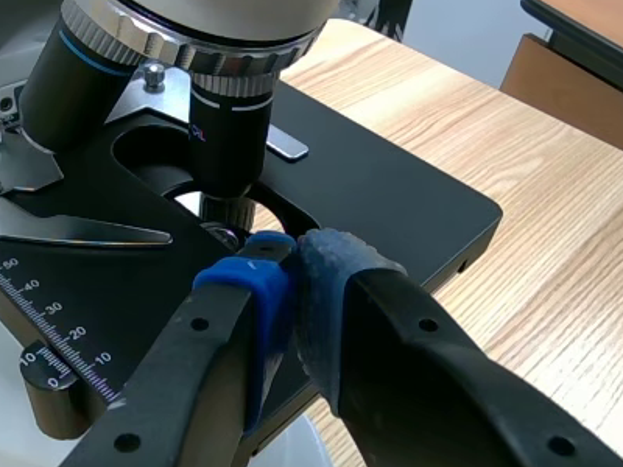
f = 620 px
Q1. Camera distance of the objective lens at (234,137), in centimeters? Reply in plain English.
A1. The objective lens at (234,137) sits 17.4 cm from the camera.

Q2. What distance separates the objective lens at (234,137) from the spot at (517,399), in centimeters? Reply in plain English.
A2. The actual distance between the objective lens at (234,137) and the spot at (517,399) is close to 11.7 cm.

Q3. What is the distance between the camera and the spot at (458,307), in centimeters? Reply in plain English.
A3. The estimated depth of the spot at (458,307) from the camera is 43.2 cm.

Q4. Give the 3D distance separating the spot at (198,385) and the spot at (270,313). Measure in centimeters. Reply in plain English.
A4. The estimated distance from the spot at (270,313) to the spot at (198,385) is 3.4 cm.

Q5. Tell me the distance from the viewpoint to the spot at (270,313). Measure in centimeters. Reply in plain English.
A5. The spot at (270,313) has a depth from the camera of 11.2 cm.

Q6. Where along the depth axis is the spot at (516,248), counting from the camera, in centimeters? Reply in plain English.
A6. The camera depth at the spot at (516,248) is 49.1 cm.

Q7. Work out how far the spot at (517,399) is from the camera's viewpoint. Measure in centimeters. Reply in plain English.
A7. The spot at (517,399) appears at a camera distance of 7.8 cm.

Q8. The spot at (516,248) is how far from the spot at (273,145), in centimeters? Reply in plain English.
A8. The straight-line distance between the spot at (273,145) and the spot at (516,248) is 33.2 cm.

